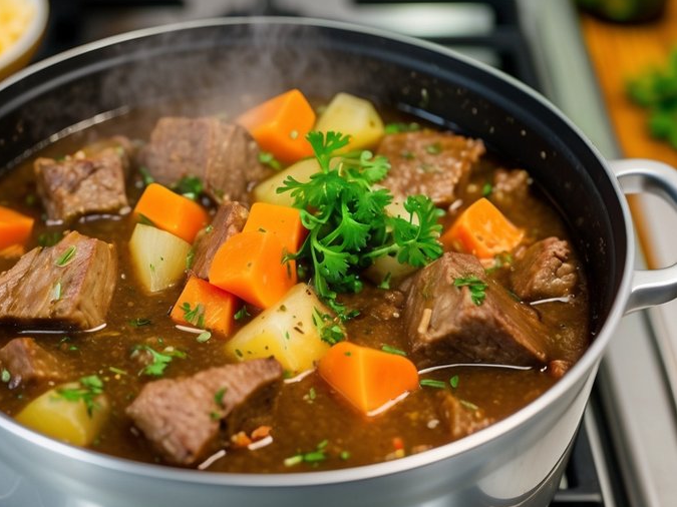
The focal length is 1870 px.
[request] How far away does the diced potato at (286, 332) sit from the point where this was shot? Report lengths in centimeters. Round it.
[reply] 64 cm
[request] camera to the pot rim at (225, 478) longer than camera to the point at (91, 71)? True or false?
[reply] false
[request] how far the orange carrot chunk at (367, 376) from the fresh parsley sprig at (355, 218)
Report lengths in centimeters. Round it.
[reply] 6 cm
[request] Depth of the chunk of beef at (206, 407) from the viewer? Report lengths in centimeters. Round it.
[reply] 60 cm
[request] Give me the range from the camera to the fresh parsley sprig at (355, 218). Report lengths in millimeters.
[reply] 665 mm
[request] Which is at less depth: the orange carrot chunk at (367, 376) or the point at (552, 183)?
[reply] the orange carrot chunk at (367, 376)
